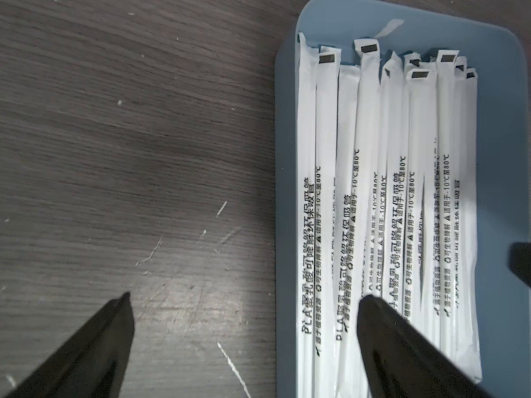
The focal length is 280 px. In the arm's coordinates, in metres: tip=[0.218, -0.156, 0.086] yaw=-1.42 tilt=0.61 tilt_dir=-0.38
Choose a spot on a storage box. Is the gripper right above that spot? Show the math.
Storage box: at (337, 18)
Where the gripper would land: (194, 255)
Offset right in the picture ≈ 0.080 m
Offset up in the picture ≈ 0.134 m
Picture right, in the arm's axes = (cos(yaw), sin(yaw)) = (cos(-1.42), sin(-1.42)) = (0.150, -0.989)
Picture up, in the arm's axes = (-sin(yaw), cos(yaw)) = (0.989, 0.150)
Move = offset right × picture right + offset up × picture up = 0.080 × (0.150, -0.989) + 0.134 × (0.989, 0.150) = (0.145, -0.059) m
New position = tip + move = (0.218, -0.156) + (0.145, -0.059) = (0.363, -0.215) m
Length of the move = √(0.145² + (-0.059)²) = 0.157 m
Lined up (within 0.02 m)? 0.157 ≥ 0.02, so no
